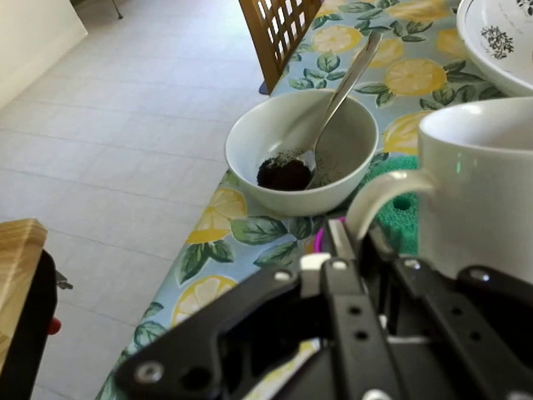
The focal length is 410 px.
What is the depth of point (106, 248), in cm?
142.2
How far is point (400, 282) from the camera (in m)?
0.121
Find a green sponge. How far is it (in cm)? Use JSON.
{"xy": [396, 218], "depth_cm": 34.3}
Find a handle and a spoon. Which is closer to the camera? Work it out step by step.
Handle: pixel (398, 182), depth ≈ 14.5 cm
Spoon: pixel (307, 157), depth ≈ 41.4 cm
Compare the depths: 14.5 < 41.4
Closer: handle
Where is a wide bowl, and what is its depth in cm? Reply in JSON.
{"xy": [270, 131], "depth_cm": 43.8}
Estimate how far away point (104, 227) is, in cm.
148.5
